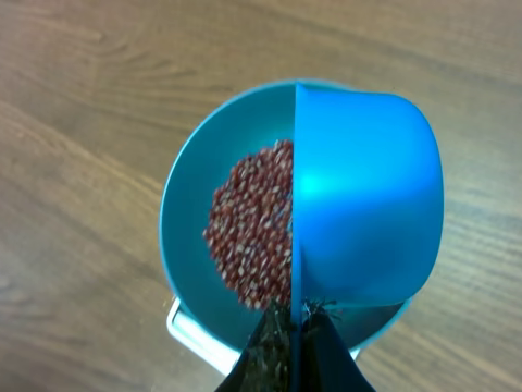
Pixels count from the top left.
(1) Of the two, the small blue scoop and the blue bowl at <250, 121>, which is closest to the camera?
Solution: small blue scoop
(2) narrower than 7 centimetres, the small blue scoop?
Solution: Yes
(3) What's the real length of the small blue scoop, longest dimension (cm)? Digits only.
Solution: 7.0
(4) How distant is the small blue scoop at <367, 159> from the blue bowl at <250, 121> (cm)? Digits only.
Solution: 16.0
